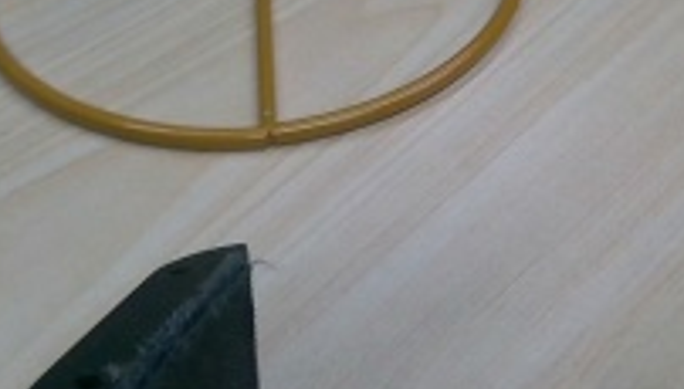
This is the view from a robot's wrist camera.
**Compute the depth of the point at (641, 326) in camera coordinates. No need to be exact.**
Around 6in

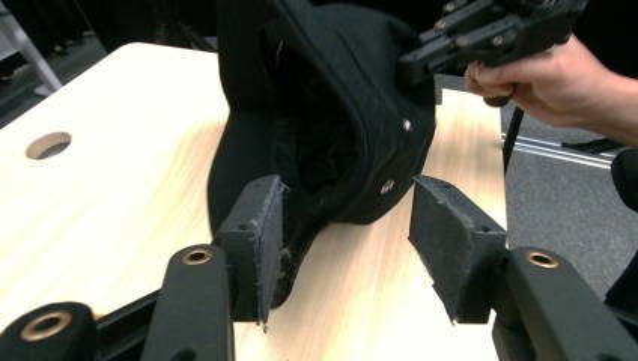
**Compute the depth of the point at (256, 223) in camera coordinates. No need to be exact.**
Around 3in

